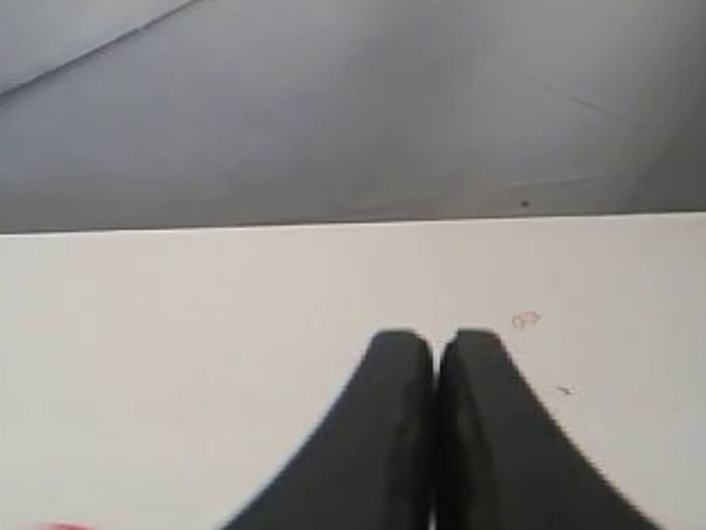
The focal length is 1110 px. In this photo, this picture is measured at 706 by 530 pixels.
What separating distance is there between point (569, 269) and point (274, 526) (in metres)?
0.572

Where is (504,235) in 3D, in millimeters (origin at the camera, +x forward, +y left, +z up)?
(681, -93, 18)

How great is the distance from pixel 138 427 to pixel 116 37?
469 mm

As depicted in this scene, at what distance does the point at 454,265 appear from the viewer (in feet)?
2.133

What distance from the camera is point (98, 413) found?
544 millimetres

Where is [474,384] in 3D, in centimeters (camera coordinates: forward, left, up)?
(10.3, -1.1, -1.1)

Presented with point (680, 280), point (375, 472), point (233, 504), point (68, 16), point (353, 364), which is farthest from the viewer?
point (68, 16)

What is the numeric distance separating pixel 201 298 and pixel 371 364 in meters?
0.534

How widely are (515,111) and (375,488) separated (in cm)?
86.1

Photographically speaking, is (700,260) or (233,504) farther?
(700,260)

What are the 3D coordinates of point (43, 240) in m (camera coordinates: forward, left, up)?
(0.721, 0.195, 0.017)

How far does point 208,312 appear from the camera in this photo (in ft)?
2.042

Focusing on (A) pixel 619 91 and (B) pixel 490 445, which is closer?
(B) pixel 490 445

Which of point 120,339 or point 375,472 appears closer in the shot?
point 375,472

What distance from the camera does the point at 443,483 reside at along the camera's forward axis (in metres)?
0.104

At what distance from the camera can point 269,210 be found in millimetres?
981

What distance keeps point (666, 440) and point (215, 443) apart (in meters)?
0.200

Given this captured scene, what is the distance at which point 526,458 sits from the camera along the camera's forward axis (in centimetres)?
8.9

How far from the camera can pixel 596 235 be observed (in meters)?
0.671

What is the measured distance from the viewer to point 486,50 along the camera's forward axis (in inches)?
35.47

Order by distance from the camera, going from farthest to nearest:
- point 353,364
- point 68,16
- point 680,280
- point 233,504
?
point 68,16
point 680,280
point 353,364
point 233,504

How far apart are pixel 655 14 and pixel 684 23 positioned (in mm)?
25

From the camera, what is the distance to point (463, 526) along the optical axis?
8.9 centimetres
